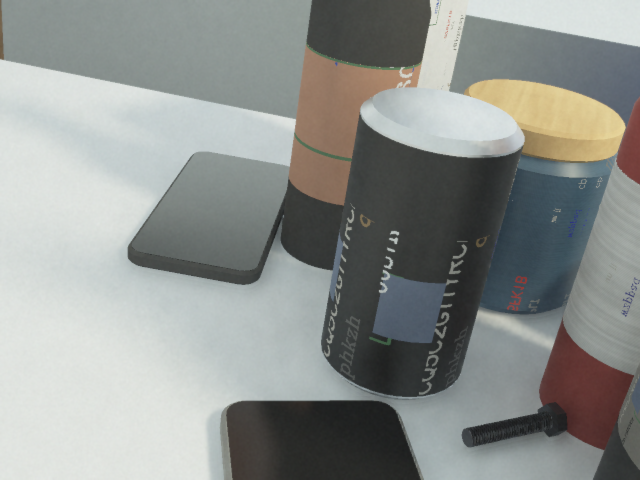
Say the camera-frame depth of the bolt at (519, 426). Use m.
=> 0.337 m.
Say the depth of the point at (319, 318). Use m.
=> 0.403 m.
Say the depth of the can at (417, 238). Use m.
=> 0.314 m.
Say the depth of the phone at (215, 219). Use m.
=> 0.461 m.
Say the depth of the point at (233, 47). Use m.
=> 3.478 m.
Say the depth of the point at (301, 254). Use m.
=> 0.448 m.
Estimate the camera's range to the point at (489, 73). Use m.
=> 3.679 m.
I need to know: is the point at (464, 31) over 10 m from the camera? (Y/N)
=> N.
